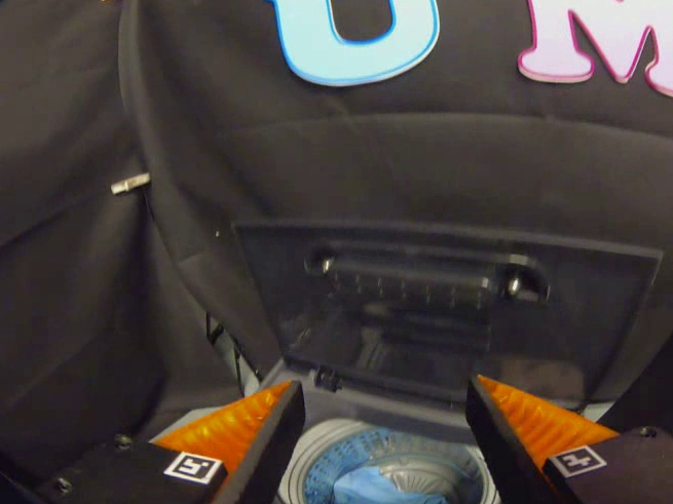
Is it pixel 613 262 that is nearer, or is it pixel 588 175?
pixel 613 262

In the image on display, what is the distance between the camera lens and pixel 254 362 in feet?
3.802

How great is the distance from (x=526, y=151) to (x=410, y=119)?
0.615 feet

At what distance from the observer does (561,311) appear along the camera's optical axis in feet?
0.660

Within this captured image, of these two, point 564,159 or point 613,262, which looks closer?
point 613,262

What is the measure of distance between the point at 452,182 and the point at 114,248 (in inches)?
33.04

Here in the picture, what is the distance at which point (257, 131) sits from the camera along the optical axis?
0.612 meters

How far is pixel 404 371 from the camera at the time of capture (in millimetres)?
319

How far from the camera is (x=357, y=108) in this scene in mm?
503

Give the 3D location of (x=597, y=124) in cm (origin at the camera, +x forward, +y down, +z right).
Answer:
(34.1, -21.5, 36.5)

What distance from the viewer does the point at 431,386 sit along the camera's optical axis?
12.29 inches

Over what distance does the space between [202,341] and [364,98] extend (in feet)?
3.344

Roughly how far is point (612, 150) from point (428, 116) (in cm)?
29.2

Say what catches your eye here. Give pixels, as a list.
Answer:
- dark lid [439,309]

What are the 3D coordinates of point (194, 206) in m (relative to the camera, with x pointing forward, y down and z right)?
(0.819, -0.132, -0.373)

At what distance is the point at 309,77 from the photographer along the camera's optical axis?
0.503 metres

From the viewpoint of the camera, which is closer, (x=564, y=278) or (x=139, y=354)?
(x=564, y=278)

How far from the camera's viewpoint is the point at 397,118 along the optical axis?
19.10 inches
